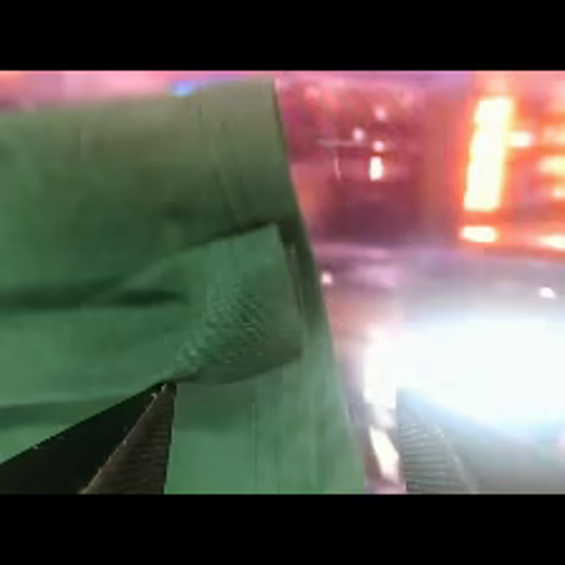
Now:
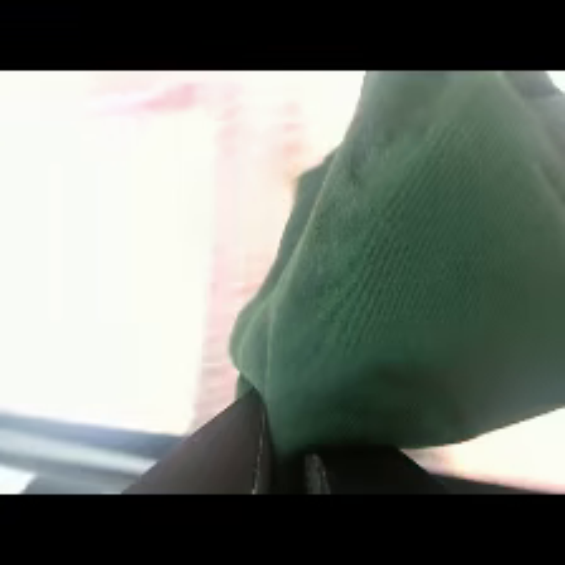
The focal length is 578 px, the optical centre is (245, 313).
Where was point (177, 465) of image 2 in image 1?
on the gripper
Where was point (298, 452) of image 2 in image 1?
moved
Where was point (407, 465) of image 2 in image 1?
on the gripper
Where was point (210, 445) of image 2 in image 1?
on the gripper
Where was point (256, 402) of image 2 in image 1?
on the gripper
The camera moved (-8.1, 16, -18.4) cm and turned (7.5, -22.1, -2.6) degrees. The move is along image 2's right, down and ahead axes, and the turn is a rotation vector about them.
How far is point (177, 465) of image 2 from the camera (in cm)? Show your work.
Match in image 1: it moves with the camera, so can't triangulate
Depth by eye ≈ 11.2 cm
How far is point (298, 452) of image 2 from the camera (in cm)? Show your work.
Match in image 1: it moved, so can't triangulate
Depth by eye ≈ 12.3 cm
